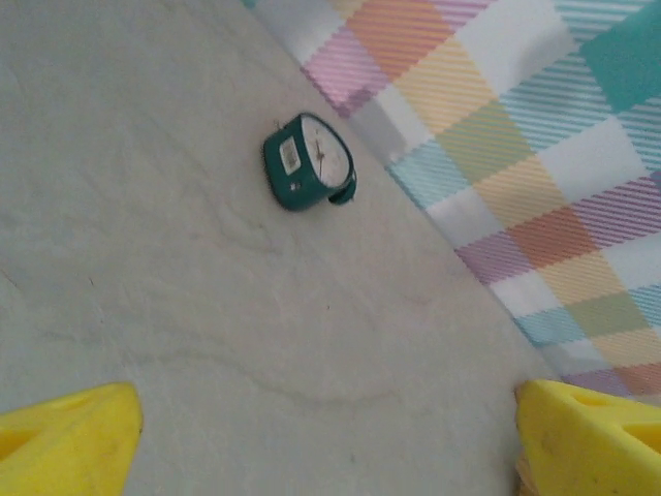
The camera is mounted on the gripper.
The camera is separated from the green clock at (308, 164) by 14.8 in.
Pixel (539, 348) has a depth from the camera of 28.1 in.
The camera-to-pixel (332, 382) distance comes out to 15.1 in.
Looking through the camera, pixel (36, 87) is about 11.5 in away.
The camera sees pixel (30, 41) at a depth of 11.8 in.
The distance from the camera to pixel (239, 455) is 11.9 in.
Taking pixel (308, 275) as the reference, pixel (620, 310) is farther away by 7.7 in.
